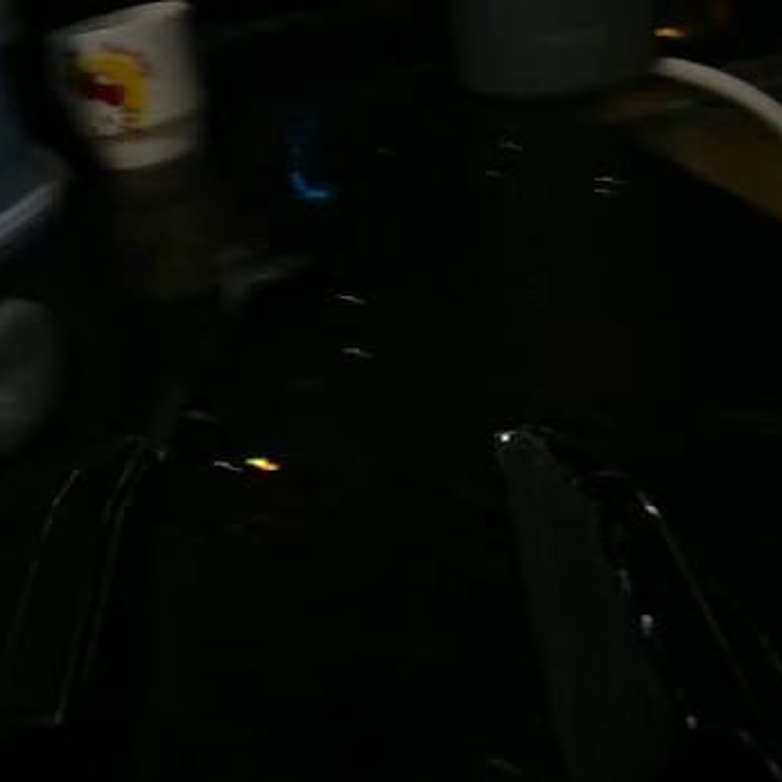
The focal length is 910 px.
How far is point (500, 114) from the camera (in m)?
0.491
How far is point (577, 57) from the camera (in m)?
0.481
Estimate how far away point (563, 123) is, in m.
0.452
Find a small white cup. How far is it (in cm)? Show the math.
Pixel: (125, 68)
Edge pixels: (65, 100), (198, 76)
Span in the image = √((198 − 65)² + (100 − 76)²) = 135 px
Physical span ≈ 7.9 cm
Depth = focal length × physical span / span in the image = 910 × 7.9 / 135 = 53.3 cm
